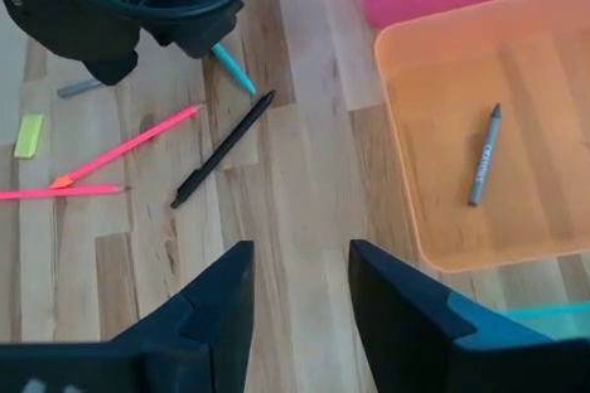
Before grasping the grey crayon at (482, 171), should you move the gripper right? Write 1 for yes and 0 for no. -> 1
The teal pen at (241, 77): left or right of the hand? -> Left, I think.
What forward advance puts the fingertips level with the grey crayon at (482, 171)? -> Estimated 21.9 cm.
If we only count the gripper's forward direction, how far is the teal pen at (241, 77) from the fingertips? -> Approximately 31.4 cm.
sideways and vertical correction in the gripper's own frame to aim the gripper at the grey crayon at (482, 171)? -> Move the gripper 16.3 cm to the right and 4.9 cm down.
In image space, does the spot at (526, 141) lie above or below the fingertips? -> The spot at (526, 141) appears above the fingertips in the frame.
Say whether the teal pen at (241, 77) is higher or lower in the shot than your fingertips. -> The teal pen at (241, 77) is higher in the shot.
